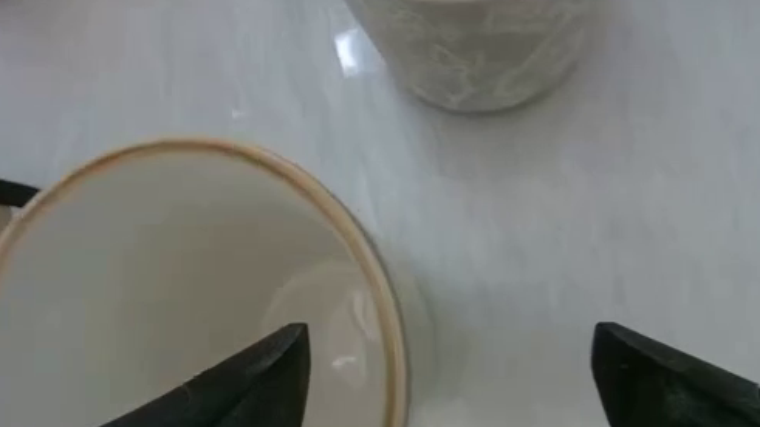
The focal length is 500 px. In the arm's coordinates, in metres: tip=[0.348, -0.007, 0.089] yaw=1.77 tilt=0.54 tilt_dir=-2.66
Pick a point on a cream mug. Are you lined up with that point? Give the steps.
Cream mug: pixel (144, 293)
Spot straight below the gripper: (475, 352)
Gap right in the image ≈ -0.090 m
Gap up in the image ≈ 0.016 m
Image right, in the arm's axes = (cos(yaw), sin(yaw)) = (cos(1.77), sin(1.77)) = (-0.198, 0.980)
Image up, in the arm's axes = (-sin(yaw), cos(yaw)) = (-0.980, -0.198)
Move = gap right × image right + gap up × image up = -0.090 × (-0.198, 0.980) + 0.016 × (-0.980, -0.198) = (0.002, -0.091) m
Target = tip + move = (0.348, -0.007) + (0.002, -0.091) = (0.350, -0.098) m
Distance to move = √(0.002² + (-0.091)²) = 0.091 m
Lined up (within 0.02 m)? 0.091 ≥ 0.02, so no
